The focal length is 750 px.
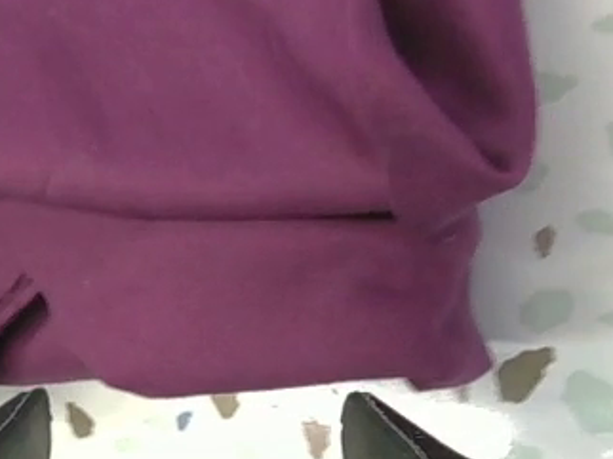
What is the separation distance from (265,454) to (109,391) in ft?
0.275

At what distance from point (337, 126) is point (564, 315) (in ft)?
0.291

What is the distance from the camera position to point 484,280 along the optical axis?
0.760 ft

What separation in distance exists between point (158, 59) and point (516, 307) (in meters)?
0.124

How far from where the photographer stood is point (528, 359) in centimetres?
22.4

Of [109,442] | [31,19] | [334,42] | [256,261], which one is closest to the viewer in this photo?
[334,42]

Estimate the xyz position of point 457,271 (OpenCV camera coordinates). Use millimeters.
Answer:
(38, 11, 197)

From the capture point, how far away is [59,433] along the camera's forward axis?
0.330 m

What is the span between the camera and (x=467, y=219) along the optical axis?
19.5cm

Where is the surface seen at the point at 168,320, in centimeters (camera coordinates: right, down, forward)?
(-4.0, 2.7, 21.5)

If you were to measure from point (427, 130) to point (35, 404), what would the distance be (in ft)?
0.324

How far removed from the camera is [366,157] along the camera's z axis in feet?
0.593

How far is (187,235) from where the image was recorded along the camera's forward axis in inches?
8.39

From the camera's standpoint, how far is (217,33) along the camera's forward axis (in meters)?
0.200

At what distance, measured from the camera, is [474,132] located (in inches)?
7.08

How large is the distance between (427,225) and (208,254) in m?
0.061

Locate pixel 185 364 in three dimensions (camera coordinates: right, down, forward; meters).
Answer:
(-0.035, 0.039, 0.212)

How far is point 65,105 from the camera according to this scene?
0.223 meters

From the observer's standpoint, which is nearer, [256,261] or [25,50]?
[256,261]

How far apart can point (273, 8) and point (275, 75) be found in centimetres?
1.6

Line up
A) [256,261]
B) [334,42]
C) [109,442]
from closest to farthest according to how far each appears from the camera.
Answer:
[334,42] → [256,261] → [109,442]

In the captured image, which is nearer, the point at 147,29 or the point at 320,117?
the point at 320,117

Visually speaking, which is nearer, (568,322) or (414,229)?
(414,229)
